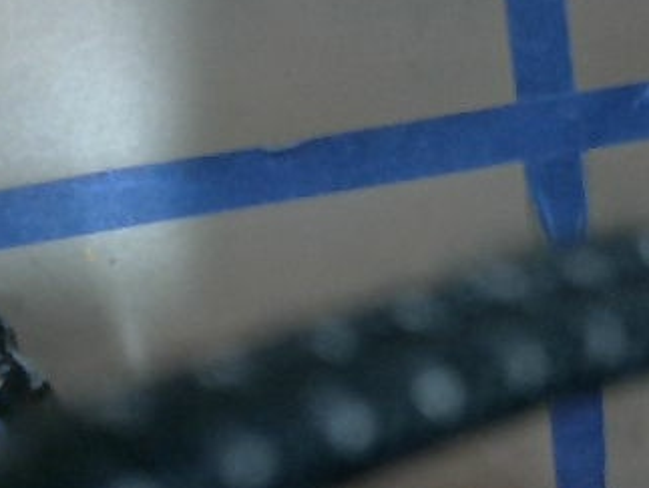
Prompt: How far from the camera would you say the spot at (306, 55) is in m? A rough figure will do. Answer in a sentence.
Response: From the lens, the spot at (306, 55) is about 0.15 m away.

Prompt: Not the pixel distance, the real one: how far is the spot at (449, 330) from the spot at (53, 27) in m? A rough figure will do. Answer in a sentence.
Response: The spot at (53, 27) lies at a distance from the spot at (449, 330) of about 0.08 m.

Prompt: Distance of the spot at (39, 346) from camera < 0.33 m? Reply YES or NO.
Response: YES

